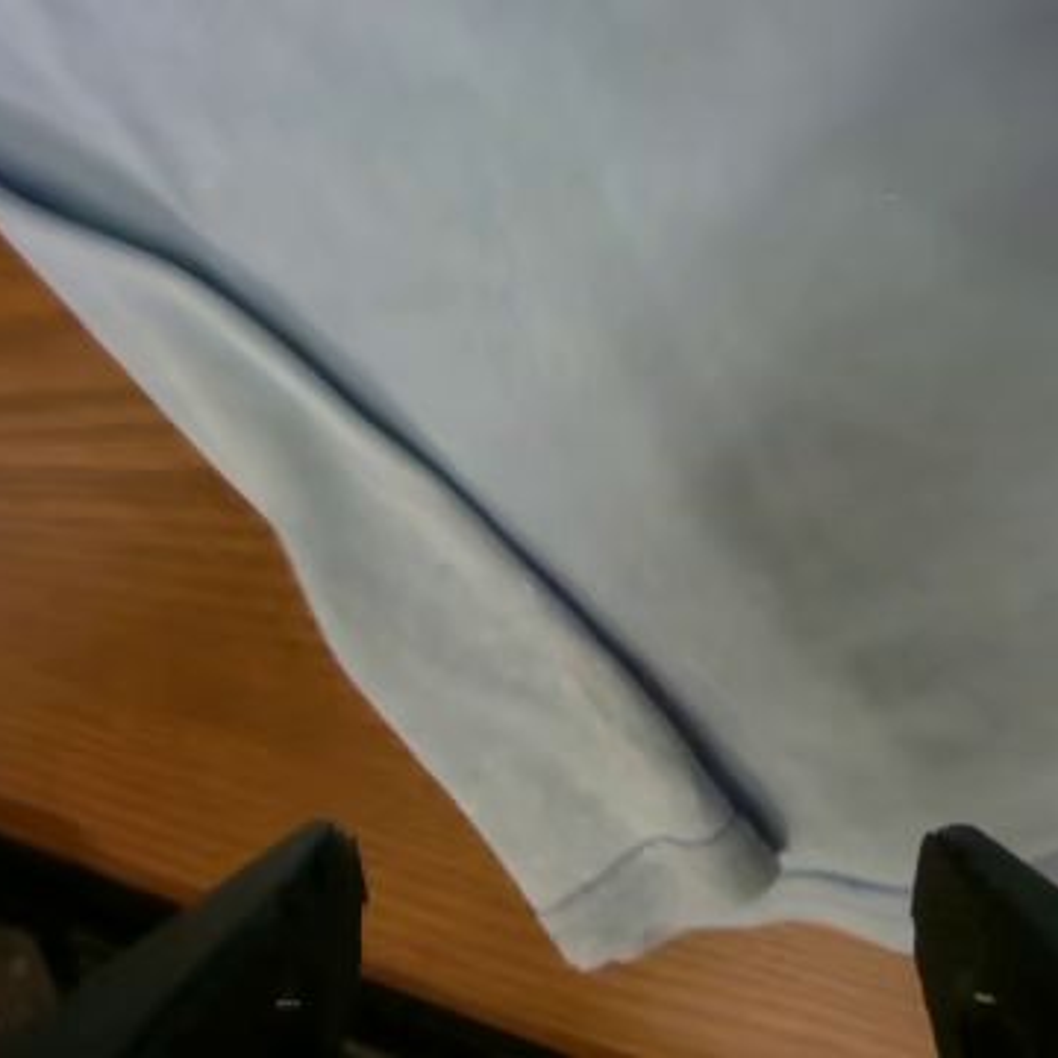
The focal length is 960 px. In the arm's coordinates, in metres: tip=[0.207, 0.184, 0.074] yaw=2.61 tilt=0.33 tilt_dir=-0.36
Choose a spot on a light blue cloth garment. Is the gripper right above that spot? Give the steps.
Light blue cloth garment: pixel (883, 398)
Where the gripper would land: (801, 500)
Gap right in the picture: about 0.011 m
Gap up in the picture: about 0.020 m
Picture right, in the arm's axes = (cos(yaw), sin(yaw)) = (cos(2.61), sin(2.61)) = (-0.862, 0.507)
Picture up, in the arm's axes = (-sin(yaw), cos(yaw)) = (-0.507, -0.862)
Move = gap right * picture right + gap up * picture up = 0.011 * (-0.862, 0.507) + 0.020 * (-0.507, -0.862) = (-0.020, -0.012) m
New position = tip + move = (0.207, 0.184) + (-0.020, -0.012) = (0.187, 0.172) m
Length of the move = sqrt((-0.020)^2 + (-0.012)^2) = 0.023 m
Lined up (within 0.02 m)? 0.023 >= 0.02, so no
